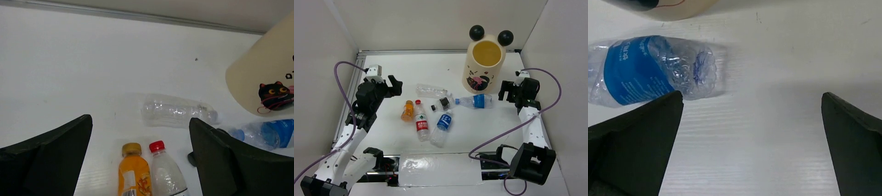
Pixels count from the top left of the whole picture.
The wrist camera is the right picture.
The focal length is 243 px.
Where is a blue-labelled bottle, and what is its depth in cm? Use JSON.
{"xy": [640, 70], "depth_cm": 23.5}
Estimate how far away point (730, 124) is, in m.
0.285
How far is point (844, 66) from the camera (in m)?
0.274
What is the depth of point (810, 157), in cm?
27.5
